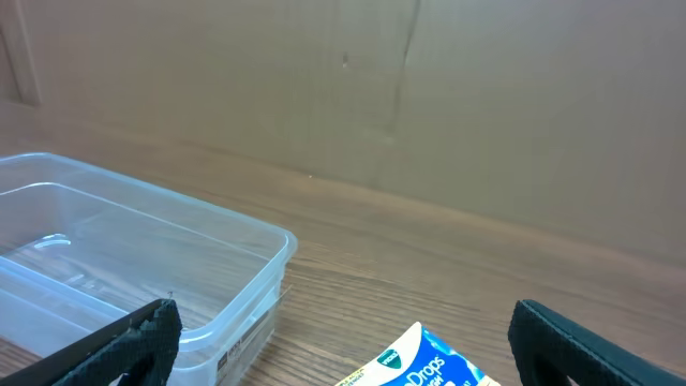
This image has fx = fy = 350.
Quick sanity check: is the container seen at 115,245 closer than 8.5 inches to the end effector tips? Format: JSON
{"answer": false}
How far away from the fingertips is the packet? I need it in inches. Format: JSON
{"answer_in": 8.5}
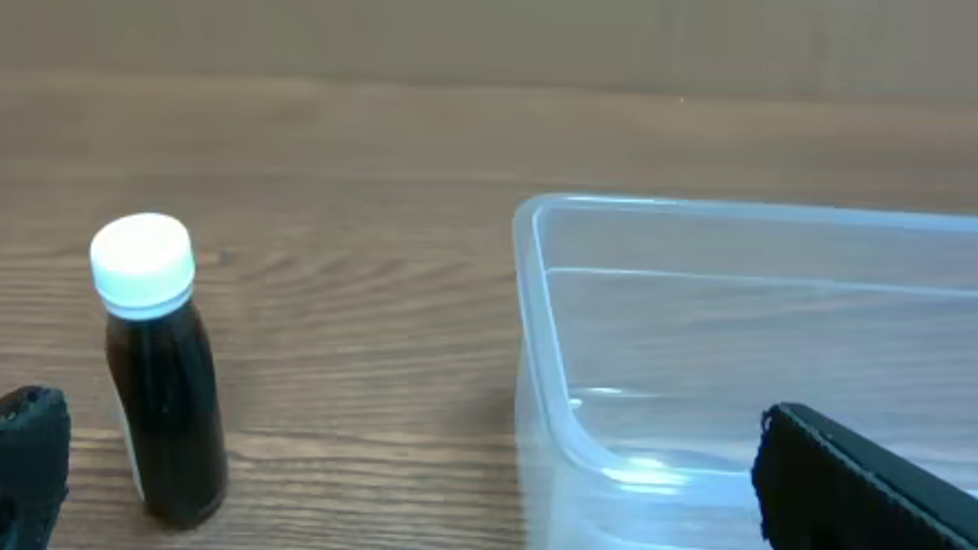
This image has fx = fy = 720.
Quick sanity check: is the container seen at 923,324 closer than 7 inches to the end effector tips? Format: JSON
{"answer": false}
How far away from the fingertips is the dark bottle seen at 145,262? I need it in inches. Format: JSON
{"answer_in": 5.6}
